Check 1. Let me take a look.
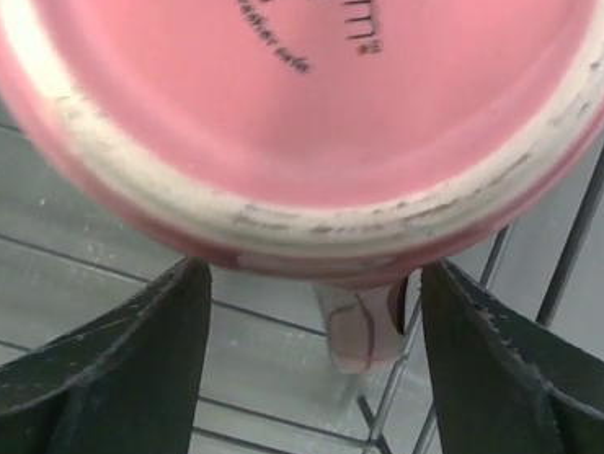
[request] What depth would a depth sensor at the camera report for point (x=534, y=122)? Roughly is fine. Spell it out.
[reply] three inches
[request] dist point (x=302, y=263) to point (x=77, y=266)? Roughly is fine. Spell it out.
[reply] six inches
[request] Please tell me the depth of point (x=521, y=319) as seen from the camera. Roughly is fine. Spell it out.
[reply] four inches
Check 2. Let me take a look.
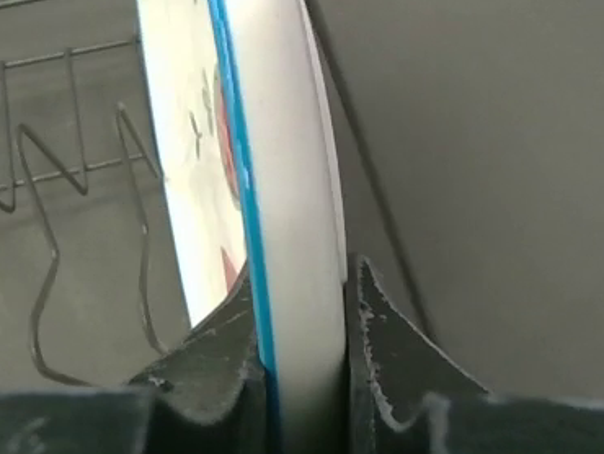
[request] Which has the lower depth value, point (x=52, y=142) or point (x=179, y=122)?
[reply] point (x=179, y=122)
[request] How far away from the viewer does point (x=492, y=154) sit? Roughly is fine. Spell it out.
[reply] eleven inches
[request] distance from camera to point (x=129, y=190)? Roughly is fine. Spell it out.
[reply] eleven inches
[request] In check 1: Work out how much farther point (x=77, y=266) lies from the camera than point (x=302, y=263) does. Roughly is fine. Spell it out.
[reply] five inches
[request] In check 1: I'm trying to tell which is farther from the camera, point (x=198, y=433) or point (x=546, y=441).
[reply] point (x=198, y=433)
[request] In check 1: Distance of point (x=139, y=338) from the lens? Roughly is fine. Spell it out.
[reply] four inches
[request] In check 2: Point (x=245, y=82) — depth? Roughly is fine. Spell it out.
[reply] three inches
